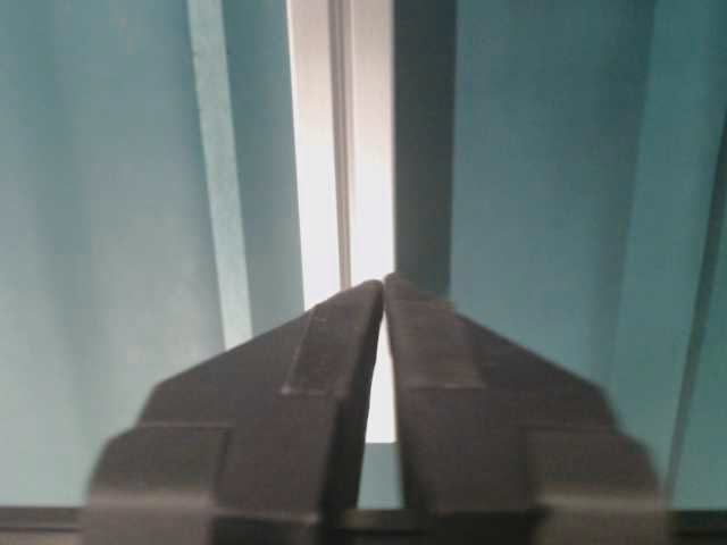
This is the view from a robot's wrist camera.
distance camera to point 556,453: 8cm
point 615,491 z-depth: 7cm
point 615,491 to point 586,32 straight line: 22cm
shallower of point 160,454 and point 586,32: point 160,454
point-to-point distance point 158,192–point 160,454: 22cm
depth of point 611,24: 25cm
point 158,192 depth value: 28cm
